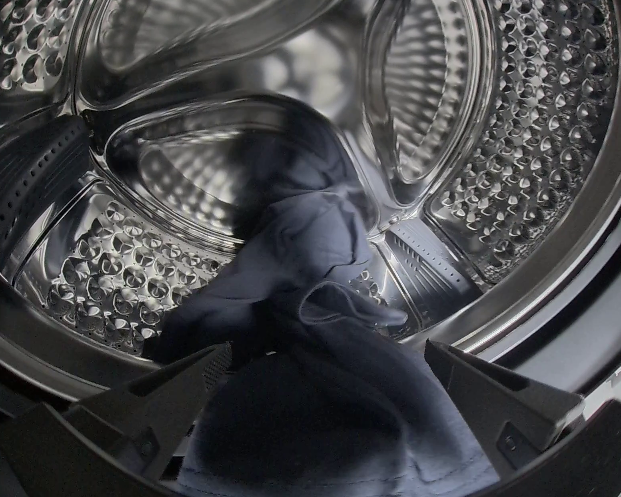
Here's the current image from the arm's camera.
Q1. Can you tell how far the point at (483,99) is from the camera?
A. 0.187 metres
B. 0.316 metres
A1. A. 0.187 metres

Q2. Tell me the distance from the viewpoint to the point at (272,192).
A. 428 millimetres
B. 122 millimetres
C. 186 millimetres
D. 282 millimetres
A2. D. 282 millimetres

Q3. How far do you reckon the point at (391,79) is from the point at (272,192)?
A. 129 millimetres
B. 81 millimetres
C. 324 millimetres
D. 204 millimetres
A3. D. 204 millimetres

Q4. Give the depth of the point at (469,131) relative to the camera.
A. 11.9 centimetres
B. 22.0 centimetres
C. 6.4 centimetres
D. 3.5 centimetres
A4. B. 22.0 centimetres

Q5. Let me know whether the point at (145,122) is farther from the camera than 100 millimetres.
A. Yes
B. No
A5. A. Yes

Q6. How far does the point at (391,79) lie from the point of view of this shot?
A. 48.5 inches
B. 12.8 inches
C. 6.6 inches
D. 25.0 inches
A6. C. 6.6 inches

